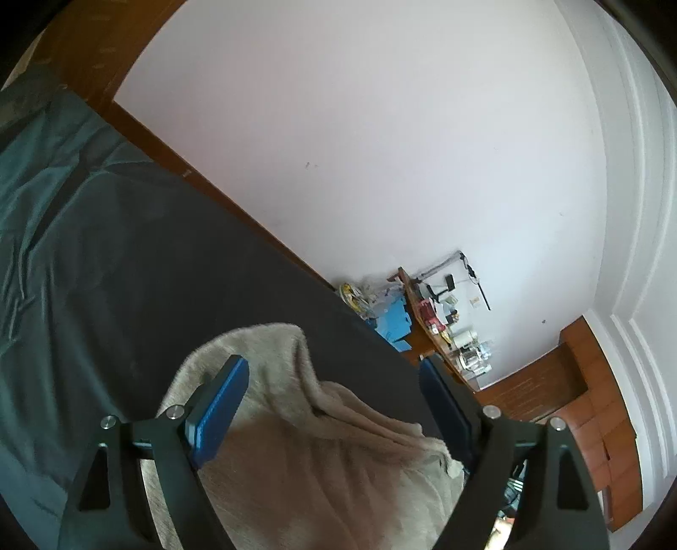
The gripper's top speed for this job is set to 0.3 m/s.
[request] How far apart are the spot @ 126,295 and point 537,166 in real space, point to point (m)? Answer in a sentence.
[reply] The distance is about 2.12 meters.
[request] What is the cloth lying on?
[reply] A dark, smooth sheet-like covering
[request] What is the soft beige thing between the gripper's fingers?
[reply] Cloth
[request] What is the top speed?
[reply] The top speed is set to 0.3 m/s.
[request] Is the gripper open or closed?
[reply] Wide open
[request] Estimate the distance that separates point 293,157 and point 447,254. Answer in m. Tell me briefly.
[reply] Straight line: 1.24 meters.
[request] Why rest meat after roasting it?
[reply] Resting lets the juices settle back through the meat, so it stays moist when cut.
